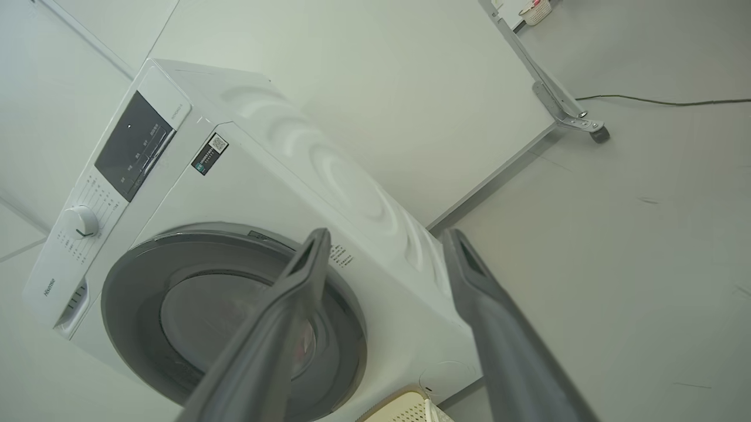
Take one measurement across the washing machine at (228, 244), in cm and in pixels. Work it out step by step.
Physical size ≈ 79.3 cm
Endpoints: (87, 164), (470, 382)
Size in the image = √((470 - 87)² + (382 - 164)²) = 441 px
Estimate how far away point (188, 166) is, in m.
0.41
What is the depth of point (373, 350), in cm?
56.5
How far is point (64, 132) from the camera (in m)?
0.88
